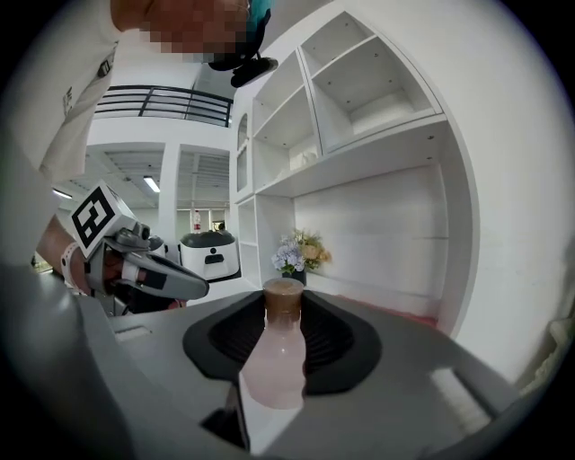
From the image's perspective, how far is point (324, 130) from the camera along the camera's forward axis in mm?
322

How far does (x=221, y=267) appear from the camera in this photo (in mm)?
1125

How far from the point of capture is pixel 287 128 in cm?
58.2

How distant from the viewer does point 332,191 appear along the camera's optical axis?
0.586m

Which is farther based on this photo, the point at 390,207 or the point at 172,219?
the point at 172,219

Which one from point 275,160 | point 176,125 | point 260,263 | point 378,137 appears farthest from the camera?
point 176,125

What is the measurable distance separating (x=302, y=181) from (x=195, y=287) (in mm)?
471

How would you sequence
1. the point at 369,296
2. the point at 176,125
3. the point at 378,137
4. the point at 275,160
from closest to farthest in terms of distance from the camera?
the point at 378,137, the point at 369,296, the point at 275,160, the point at 176,125

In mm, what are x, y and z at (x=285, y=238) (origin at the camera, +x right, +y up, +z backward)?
(-6, -50, -597)

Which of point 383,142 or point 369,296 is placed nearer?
point 383,142

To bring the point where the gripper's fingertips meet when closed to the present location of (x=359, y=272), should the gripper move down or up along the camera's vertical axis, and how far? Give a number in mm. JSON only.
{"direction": "down", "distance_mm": 133}

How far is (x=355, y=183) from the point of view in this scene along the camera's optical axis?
500mm

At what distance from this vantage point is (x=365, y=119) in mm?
413

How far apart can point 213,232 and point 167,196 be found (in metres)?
0.972

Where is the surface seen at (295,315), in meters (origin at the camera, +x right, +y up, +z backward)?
(0.007, -0.070, -0.095)

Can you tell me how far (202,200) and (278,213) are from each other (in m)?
4.976

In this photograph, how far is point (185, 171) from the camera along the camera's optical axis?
2341mm

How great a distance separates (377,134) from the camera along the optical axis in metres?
0.216

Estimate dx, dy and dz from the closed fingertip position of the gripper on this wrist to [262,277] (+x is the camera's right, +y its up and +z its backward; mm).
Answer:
(-112, -199, -549)

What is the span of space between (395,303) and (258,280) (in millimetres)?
685

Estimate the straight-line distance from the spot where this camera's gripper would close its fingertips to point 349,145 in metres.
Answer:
0.330

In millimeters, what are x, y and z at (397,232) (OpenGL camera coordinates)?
(381, -17, -390)

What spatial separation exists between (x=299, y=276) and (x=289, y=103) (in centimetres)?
78.6

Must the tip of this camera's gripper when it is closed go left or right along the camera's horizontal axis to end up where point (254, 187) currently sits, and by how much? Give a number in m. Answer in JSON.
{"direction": "left", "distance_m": 0.148}

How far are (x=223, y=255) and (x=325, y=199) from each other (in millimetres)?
999

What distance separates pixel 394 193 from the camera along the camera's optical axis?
38.8cm

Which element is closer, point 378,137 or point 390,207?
point 378,137
